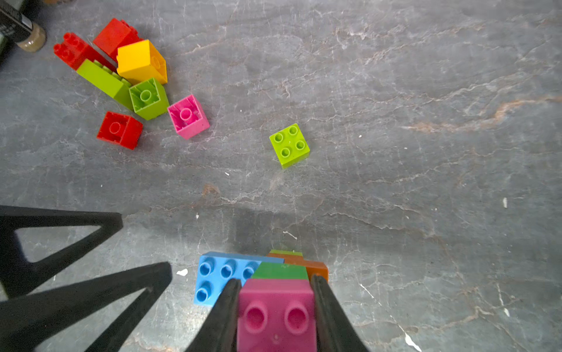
If you covered the half of the photo that does show the pink brick at 190,121, which half would stay visible, right or left? Return JSON. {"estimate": "right"}
Were the pink brick at 190,121 exchanged with an item placed at the very middle of the picture, in which direction, left or right, would the item be carried? Return JSON. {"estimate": "left"}
